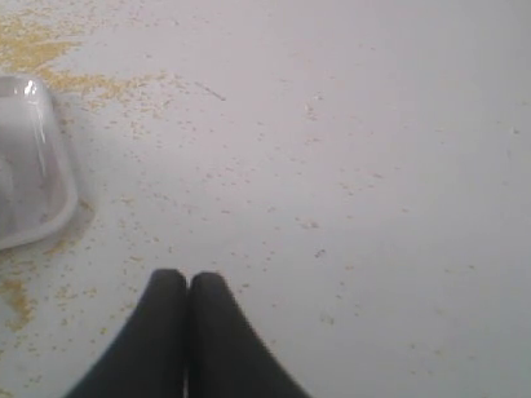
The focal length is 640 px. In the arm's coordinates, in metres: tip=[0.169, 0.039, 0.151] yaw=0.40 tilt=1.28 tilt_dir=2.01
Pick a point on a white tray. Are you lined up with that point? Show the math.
White tray: pixel (27, 204)
Where the gripper would land if it went straight down: below the image
Offset right in the image ≈ -0.110 m
Offset up in the image ≈ 0.214 m
Image right, in the arm's axes = (cos(yaw), sin(yaw)) = (cos(0.40), sin(0.40)) = (0.921, 0.389)
Image up, in the arm's axes = (-sin(yaw), cos(yaw)) = (-0.389, 0.921)
Move = offset right · image right + offset up · image up = -0.110 · (0.921, 0.389) + 0.214 · (-0.389, 0.921) = (-0.185, 0.154) m
Target = tip + move = (0.169, 0.039) + (-0.185, 0.154) = (-0.016, 0.193) m
Distance to move = √((-0.185)² + 0.154²) = 0.241 m
Lined up (within 0.02 m)? 0.241 ≥ 0.02, so no
